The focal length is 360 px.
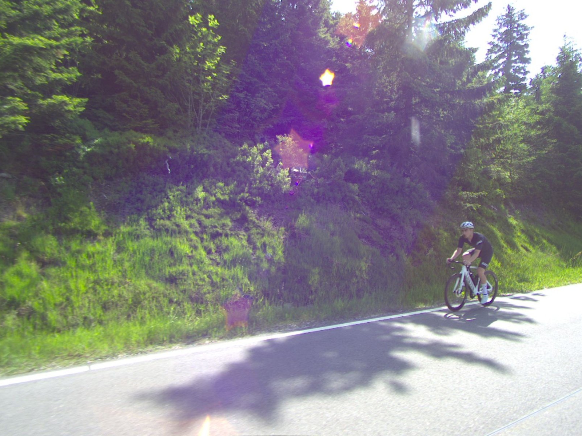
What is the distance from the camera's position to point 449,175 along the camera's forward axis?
16710 millimetres

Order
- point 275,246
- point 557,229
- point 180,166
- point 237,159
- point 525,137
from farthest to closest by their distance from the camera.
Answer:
1. point 525,137
2. point 557,229
3. point 237,159
4. point 180,166
5. point 275,246

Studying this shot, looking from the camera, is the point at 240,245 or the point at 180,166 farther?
the point at 180,166

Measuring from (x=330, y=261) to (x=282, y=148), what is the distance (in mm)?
4619

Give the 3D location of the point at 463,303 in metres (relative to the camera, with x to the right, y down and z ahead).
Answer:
(3.34, 1.60, 7.02)

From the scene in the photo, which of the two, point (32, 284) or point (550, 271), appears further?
point (550, 271)

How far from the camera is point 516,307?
22.2 ft

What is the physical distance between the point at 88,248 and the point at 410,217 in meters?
9.93

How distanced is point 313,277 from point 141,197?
14.3 feet

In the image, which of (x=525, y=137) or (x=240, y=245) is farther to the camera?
(x=525, y=137)

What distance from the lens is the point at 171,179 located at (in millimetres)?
9038

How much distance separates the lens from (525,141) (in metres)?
21.1

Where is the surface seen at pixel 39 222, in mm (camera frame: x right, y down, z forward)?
(-4822, 91, 6715)

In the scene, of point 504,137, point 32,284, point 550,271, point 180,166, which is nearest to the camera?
point 32,284

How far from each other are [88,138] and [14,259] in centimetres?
367

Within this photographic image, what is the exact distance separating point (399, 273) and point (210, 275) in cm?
527

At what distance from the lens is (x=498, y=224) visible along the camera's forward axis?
1542 cm

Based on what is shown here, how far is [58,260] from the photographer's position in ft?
20.6

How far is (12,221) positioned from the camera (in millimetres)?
6521

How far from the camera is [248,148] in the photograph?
10340 mm

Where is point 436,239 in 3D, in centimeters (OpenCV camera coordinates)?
(486, 69, 1213)

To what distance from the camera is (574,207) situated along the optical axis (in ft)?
69.4

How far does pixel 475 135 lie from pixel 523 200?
771 centimetres
